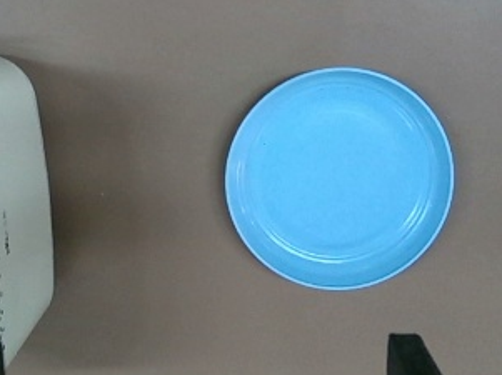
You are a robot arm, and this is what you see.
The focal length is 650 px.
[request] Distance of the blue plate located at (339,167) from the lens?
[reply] 57 centimeters
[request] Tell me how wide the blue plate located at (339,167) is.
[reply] 20 centimeters
